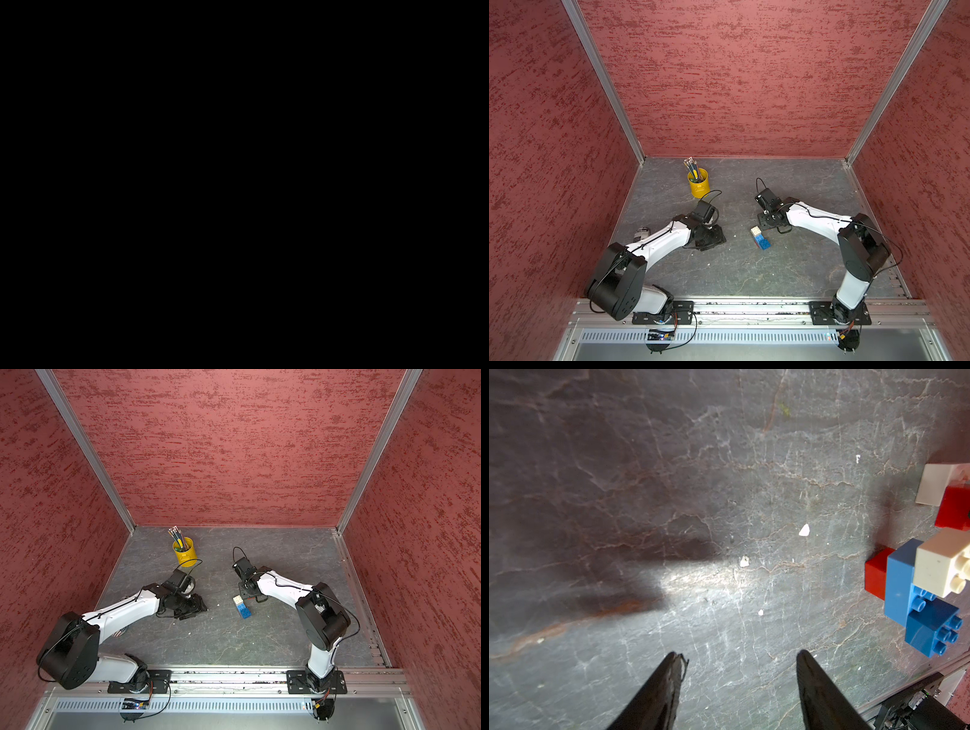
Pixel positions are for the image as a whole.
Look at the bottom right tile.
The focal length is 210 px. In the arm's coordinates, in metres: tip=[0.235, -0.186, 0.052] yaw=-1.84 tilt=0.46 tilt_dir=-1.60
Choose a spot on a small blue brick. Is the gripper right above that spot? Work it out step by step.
Small blue brick: at (931, 632)
Going straight down, the gripper lands at: (709, 608)
Gap right in the image ≈ 0.157 m
Gap up in the image ≈ -0.035 m
Image right, in the arm's axes = (cos(yaw), sin(yaw)) = (cos(-1.84), sin(-1.84)) = (-0.266, -0.964)
Image up, in the arm's axes = (-sin(yaw), cos(yaw)) = (0.964, -0.266)
Move = gap right × image right + gap up × image up = 0.157 × (-0.266, -0.964) + (-0.035) × (0.964, -0.266) = (-0.076, -0.142) m
New position = tip + move = (0.235, -0.186) + (-0.076, -0.142) = (0.159, -0.328) m
Distance to move = √((-0.076)² + (-0.142)²) = 0.161 m
Lined up (within 0.02 m)? 0.161 ≥ 0.02, so no
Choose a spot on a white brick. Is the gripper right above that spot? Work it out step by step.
White brick: at (937, 566)
Going straight down, the gripper lands at: (709, 608)
Gap right in the image ≈ 0.139 m
Gap up in the image ≈ 0.021 m
Image right, in the arm's axes = (cos(yaw), sin(yaw)) = (cos(-1.84), sin(-1.84)) = (-0.266, -0.964)
Image up, in the arm's axes = (-sin(yaw), cos(yaw)) = (0.964, -0.266)
Move = gap right × image right + gap up × image up = 0.139 × (-0.266, -0.964) + 0.021 × (0.964, -0.266) = (-0.017, -0.140) m
New position = tip + move = (0.235, -0.186) + (-0.017, -0.140) = (0.218, -0.326) m
Distance to move = √((-0.017)² + (-0.140)²) = 0.141 m
Lined up (within 0.02 m)? 0.141 ≥ 0.02, so no
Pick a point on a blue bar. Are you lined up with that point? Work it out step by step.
Blue bar: at (900, 585)
Going straight down, the gripper lands at: (709, 608)
Gap right in the image ≈ 0.148 m
Gap up in the image ≈ -0.005 m, after correcting for the viewing angle (in raw pixels, the point is above the landing spot)
Image right, in the arm's axes = (cos(yaw), sin(yaw)) = (cos(-1.84), sin(-1.84)) = (-0.266, -0.964)
Image up, in the arm's axes = (-sin(yaw), cos(yaw)) = (0.964, -0.266)
Move = gap right × image right + gap up × image up = 0.148 × (-0.266, -0.964) + (-0.005) × (0.964, -0.266) = (-0.044, -0.141) m
New position = tip + move = (0.235, -0.186) + (-0.044, -0.141) = (0.191, -0.327) m
Distance to move = √((-0.044)² + (-0.141)²) = 0.148 m
Lined up (within 0.02 m)? 0.148 ≥ 0.02, so no
